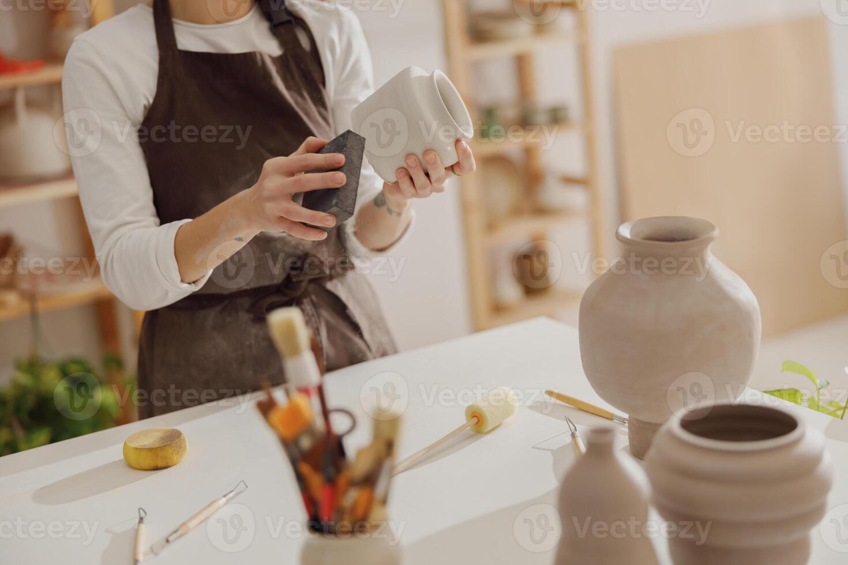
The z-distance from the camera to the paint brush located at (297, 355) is 3.7 ft.
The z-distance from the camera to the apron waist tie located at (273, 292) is 5.9 ft.
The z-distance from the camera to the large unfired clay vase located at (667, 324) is 4.4 ft.
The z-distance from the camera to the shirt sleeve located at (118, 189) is 5.4 ft.
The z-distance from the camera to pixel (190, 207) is 5.7 ft.
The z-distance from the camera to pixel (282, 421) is 3.6 ft.
